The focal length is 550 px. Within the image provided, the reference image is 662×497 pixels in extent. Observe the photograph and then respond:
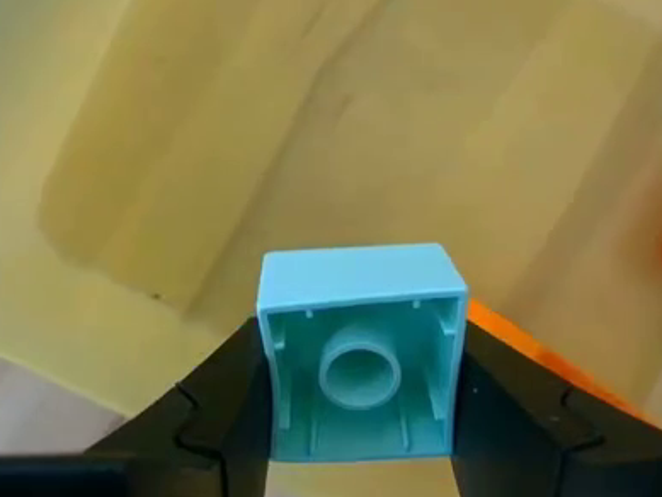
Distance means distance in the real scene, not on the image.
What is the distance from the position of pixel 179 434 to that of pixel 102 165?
157 millimetres

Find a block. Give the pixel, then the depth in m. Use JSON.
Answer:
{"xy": [356, 353], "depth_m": 0.096}

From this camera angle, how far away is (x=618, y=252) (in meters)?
0.21

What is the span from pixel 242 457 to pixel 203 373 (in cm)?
1.4

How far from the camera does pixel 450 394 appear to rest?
0.09 metres

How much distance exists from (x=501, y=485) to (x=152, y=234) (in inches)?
6.12

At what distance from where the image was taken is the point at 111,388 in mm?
204

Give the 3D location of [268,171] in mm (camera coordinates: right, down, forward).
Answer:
(-23, -28, 198)

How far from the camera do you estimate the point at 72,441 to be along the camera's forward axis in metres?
0.21

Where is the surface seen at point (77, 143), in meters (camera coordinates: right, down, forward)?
(-0.092, -0.038, 0.194)

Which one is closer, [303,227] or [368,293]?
[368,293]

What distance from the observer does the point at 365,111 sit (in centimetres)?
19.7

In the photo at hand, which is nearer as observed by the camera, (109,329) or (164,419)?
(164,419)

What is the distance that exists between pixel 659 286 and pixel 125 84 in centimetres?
20.9

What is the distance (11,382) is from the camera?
202 mm

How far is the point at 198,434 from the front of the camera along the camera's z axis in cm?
6.1

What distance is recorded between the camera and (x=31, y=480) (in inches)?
1.34
